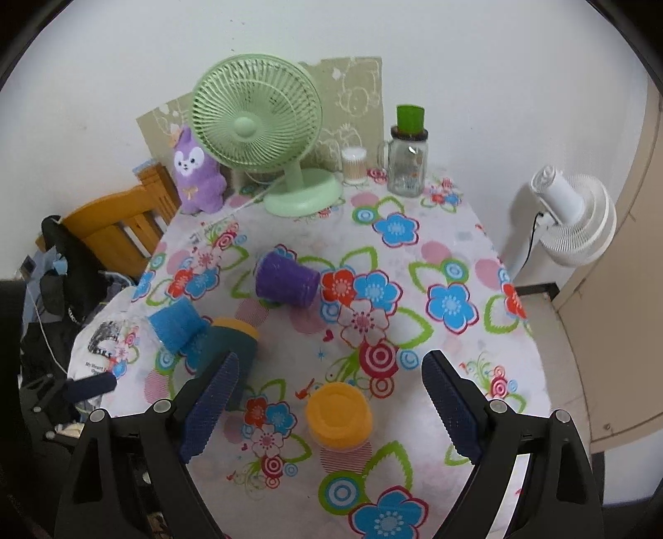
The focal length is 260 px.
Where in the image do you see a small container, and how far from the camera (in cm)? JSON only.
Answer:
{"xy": [354, 165], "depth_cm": 50.9}

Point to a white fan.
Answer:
[573, 215]

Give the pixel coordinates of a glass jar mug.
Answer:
(408,165)

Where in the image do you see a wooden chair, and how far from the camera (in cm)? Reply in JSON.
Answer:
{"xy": [119, 223], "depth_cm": 64.5}

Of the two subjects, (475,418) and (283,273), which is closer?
(475,418)

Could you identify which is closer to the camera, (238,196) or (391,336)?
(391,336)

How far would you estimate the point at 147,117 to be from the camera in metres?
0.41

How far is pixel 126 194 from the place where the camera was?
53.8 cm

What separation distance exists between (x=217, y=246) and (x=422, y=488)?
0.53 metres

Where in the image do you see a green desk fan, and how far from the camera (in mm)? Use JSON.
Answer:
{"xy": [265, 137], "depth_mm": 324}

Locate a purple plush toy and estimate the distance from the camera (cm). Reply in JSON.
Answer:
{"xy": [195, 174], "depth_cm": 48.1}

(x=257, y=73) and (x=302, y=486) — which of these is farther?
(x=257, y=73)

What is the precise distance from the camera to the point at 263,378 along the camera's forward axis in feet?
1.01

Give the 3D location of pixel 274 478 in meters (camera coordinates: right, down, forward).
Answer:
(-0.064, 0.226, 0.226)

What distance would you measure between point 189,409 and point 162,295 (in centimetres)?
44.3

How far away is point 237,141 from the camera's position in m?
0.33

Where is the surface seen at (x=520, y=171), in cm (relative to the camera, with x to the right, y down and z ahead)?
(57.4, -33.6, 55.0)

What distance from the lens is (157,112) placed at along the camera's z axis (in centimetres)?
41.4

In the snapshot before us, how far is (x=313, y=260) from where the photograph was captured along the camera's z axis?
1.379ft

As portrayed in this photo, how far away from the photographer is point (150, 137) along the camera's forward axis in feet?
1.52

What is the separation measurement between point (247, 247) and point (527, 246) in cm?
76.1

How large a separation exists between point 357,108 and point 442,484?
675mm

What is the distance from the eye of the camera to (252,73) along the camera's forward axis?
24.3 centimetres
